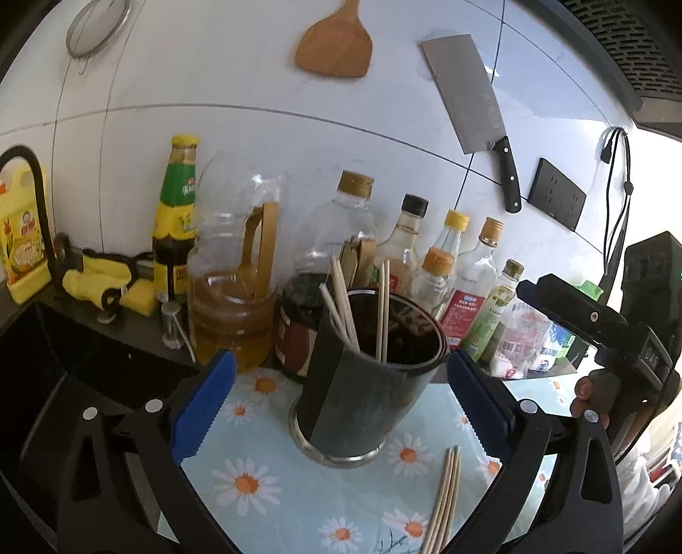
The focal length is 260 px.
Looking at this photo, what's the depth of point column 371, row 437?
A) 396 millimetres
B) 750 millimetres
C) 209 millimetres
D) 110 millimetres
C
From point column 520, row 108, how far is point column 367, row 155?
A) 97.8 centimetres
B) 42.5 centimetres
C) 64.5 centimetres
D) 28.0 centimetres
D
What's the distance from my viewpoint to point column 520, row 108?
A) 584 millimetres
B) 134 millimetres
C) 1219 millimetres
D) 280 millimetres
D
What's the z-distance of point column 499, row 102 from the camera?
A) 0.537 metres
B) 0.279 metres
B
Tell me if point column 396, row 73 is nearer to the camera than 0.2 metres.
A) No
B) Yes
A
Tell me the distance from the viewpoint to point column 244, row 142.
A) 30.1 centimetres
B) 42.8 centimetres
A
